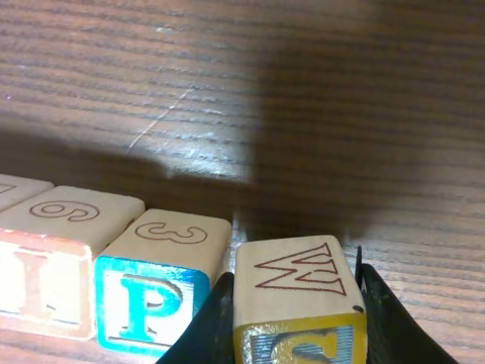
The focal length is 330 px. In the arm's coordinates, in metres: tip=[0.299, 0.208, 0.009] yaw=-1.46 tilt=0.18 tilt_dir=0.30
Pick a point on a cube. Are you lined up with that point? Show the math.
Cube: pixel (299, 312)
Spot straight below the gripper: (287, 300)
Offset right in the image ≈ 0.003 m
Offset up in the image ≈ 0.012 m, ignoring height (the point only appears below the landing spot because of the viewpoint)
Image right, in the arm's axes = (cos(yaw), sin(yaw)) = (cos(-1.46), sin(-1.46)) = (0.111, -0.994)
Image up, in the arm's axes = (-sin(yaw), cos(yaw)) = (0.994, 0.111)
Move = offset right × image right + offset up × image up = 0.003 × (0.111, -0.994) + 0.012 × (0.994, 0.111) = (0.012, -0.002) m
Goal = tip + move = (0.299, 0.208) + (0.012, -0.002) = (0.311, 0.206) m
Length of the move = √(0.012² + (-0.002)²) = 0.012 m
Lined up (within 0.02 m)? 0.012 < 0.02, so yes
